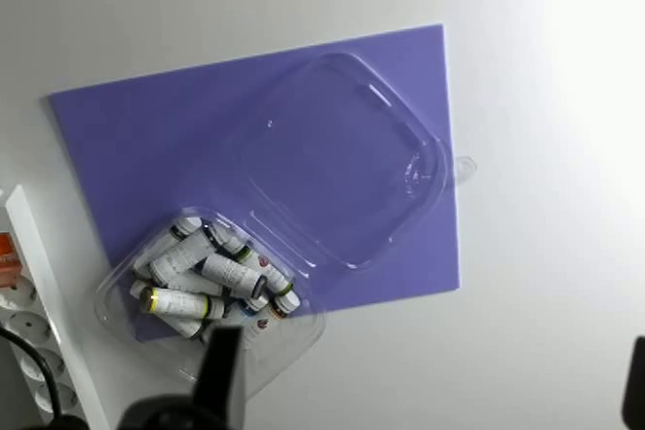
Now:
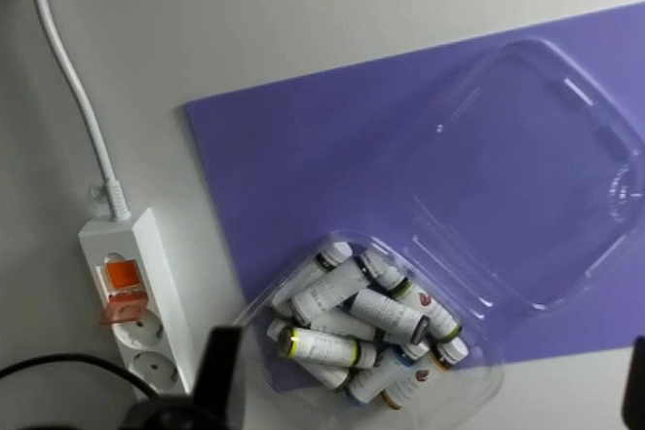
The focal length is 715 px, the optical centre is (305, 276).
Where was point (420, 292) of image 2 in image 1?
[258, 255]
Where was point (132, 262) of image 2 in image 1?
[5, 234]
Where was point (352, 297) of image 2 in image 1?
[202, 261]
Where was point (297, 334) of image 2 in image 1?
[156, 293]
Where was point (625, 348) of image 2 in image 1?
[423, 296]
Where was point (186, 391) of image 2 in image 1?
[59, 344]
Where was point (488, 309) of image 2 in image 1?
[312, 269]
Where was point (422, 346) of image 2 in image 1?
[262, 300]
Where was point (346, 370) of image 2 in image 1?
[199, 321]
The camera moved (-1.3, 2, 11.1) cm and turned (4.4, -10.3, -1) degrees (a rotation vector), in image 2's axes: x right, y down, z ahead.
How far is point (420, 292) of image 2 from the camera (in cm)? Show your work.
Same point in image 1: (258, 255)
Lens distortion: small
Without the rotation = (258, 255) rotated by (-4.4, 10.3, 1) degrees = (387, 310)
Shift in x = 387 − 420 = -33 px
Pixels from centre = 387 − 305 = 82 px
Depth = (focal length × move right − pixels from centre × move ahead) ÷ shift = (715 × (-1.3) − 82 × 11.1) ÷ (-33) = (-929.5 − 910.2) ÷ (-33) = -1839.7 ÷ (-33) = 55.7 cm
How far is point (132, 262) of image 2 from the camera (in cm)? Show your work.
Same point in image 1: (5, 234)
Lens distortion: small
Without the rotation = (5, 234) rotated by (-4.4, 10.3, 1) degrees = (148, 286)
Shift in y = 286 − 262 = 24 px
Pixels from centre = 286 − 276 = 10 px
Depth = (focal length × move down − pixels from centre × move ahead) ÷ shift = (715 × 2 − 10 × 11.1) ÷ 24 = (1430 − 111) ÷ 24 = 1319 ÷ 24 = 55.0 cm
